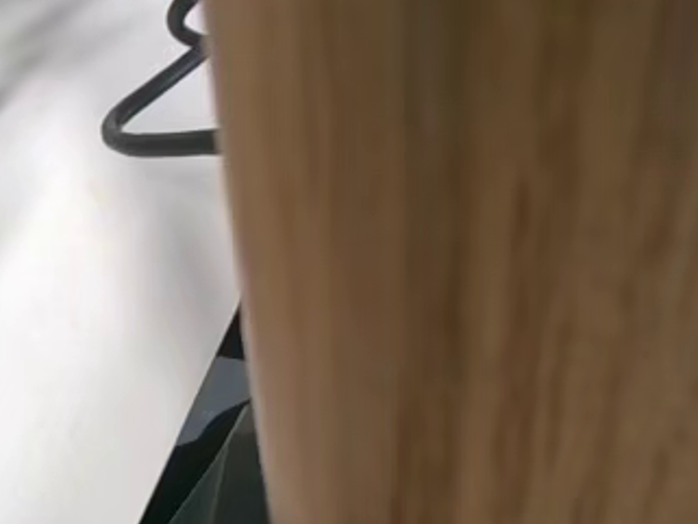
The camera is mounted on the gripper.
Question: Report the depth value at pixel 20,127. Tell me briefly.
Answer: I'd say 24.6 centimeters.

Question: Looking at this photo, what's the depth of pixel 481,281? Tell me briefly.
Answer: Around 4.3 centimeters.

Question: Tell me how far into the scene pixel 696,88 sits, measured from the camera. Tell me briefly.
Answer: Somewhere near 3.9 centimeters.

